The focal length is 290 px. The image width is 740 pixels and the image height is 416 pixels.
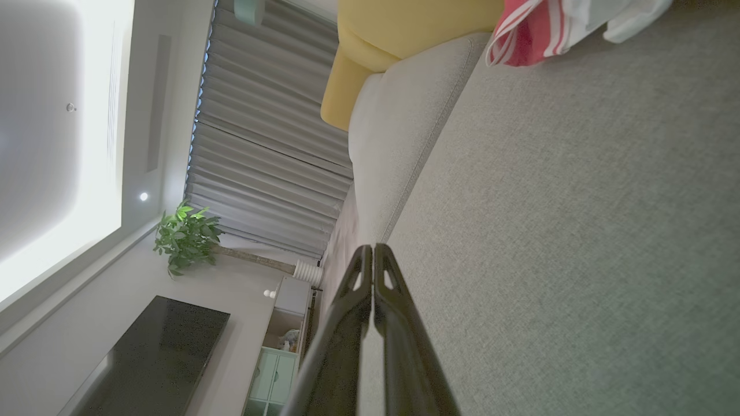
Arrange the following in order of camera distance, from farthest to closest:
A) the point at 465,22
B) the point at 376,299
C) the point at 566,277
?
the point at 465,22, the point at 566,277, the point at 376,299

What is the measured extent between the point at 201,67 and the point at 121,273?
7.658 feet

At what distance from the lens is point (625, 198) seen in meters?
0.135

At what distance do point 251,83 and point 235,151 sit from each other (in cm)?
84.6

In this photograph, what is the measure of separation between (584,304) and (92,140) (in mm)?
3469

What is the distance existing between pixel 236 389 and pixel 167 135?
2931mm

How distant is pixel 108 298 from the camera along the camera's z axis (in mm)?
2531

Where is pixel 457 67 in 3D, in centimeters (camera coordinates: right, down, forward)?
(16.3, -31.1, 53.3)

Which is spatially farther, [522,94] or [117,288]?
[117,288]

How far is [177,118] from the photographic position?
3257 mm

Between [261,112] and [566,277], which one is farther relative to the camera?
[261,112]

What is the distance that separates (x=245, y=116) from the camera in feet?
11.292

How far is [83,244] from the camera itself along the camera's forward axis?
8.337 feet

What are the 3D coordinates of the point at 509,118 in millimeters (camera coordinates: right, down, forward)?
(118, -97, 240)

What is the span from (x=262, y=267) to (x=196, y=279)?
770 millimetres

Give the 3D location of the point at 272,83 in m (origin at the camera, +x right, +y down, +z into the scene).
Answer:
(-1.156, -1.741, 3.317)

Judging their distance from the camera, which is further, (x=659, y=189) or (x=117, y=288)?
(x=117, y=288)

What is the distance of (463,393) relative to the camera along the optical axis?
0.196 metres

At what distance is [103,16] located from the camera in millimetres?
2029

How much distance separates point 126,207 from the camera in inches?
118.42

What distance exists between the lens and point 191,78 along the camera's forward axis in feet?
10.179

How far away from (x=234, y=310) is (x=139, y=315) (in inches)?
31.65

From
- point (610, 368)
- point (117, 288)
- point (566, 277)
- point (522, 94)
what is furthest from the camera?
point (117, 288)
